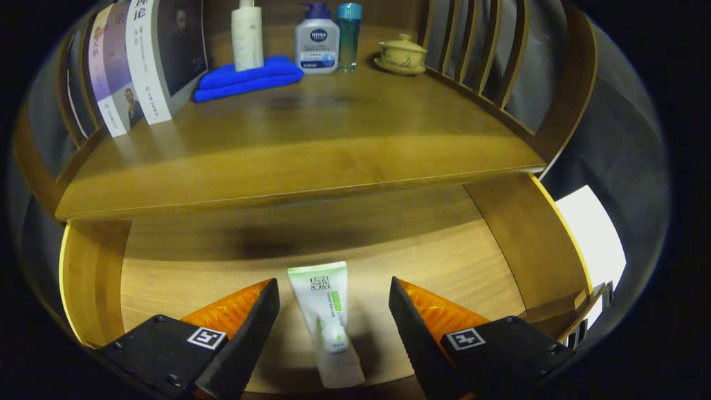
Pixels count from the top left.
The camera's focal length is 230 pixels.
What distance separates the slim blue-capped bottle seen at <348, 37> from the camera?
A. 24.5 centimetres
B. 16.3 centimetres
A
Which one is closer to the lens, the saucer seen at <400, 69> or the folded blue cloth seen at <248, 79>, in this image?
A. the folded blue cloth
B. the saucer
A
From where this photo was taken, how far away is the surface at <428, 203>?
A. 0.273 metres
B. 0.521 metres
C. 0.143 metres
A
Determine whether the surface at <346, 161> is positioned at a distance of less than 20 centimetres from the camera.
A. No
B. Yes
B
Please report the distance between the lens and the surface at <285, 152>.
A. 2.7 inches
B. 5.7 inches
B
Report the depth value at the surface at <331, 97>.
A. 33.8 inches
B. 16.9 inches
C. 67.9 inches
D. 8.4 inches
D
